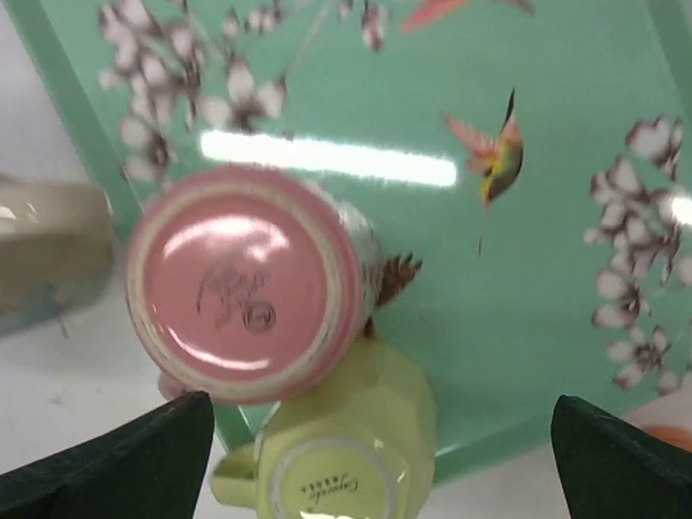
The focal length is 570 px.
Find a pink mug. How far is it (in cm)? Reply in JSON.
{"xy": [242, 285], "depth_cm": 19.7}
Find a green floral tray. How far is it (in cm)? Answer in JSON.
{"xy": [568, 182], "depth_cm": 29.5}
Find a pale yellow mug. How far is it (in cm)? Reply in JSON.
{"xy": [346, 475], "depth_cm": 20.9}
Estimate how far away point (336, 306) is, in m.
0.19
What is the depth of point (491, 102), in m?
0.29
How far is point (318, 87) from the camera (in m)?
0.29
